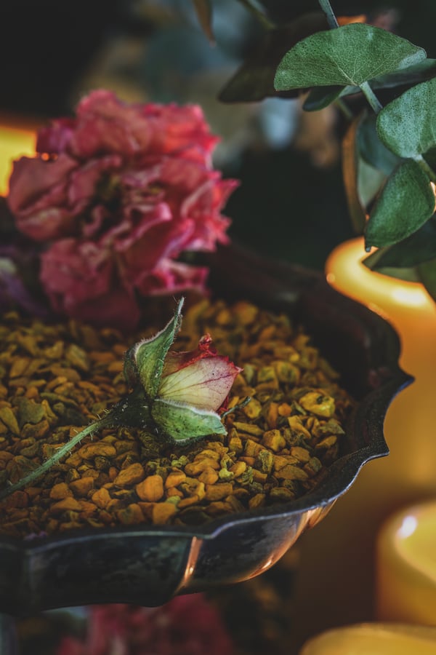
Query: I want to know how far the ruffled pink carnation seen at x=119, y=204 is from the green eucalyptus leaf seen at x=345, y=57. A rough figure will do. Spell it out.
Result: eight centimetres
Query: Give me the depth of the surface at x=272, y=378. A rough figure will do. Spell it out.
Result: twenty-seven centimetres
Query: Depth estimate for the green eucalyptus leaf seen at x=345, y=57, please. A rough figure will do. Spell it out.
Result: twenty-four centimetres
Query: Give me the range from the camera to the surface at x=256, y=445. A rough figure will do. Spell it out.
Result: twenty-five centimetres
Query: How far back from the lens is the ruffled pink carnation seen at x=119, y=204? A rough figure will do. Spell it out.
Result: thirty centimetres
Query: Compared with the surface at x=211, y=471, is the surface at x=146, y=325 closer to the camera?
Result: no
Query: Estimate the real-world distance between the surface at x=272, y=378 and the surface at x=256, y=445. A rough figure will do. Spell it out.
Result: three centimetres
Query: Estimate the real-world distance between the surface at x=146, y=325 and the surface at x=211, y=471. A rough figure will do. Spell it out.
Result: eight centimetres
